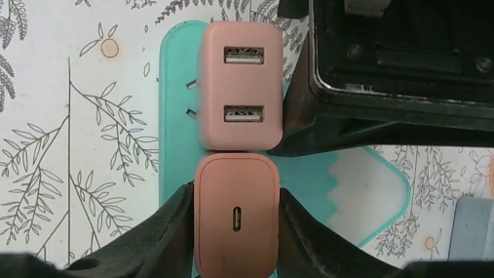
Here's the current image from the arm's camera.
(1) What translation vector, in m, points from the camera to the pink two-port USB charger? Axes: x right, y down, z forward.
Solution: (0.000, -0.018, 0.119)
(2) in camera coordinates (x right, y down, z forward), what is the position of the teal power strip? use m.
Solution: (0.071, 0.031, 0.234)
